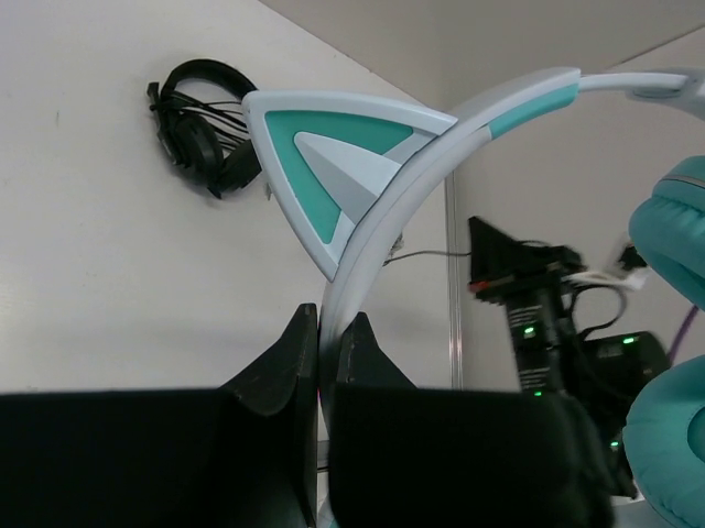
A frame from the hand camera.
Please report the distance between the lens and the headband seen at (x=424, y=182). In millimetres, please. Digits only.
114
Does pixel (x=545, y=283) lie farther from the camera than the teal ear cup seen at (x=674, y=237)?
yes
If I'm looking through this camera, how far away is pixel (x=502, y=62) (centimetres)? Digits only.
83.6
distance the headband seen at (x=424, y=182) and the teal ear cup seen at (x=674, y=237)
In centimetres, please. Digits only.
8.2
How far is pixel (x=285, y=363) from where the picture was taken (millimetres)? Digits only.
90
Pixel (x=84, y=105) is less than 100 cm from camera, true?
yes
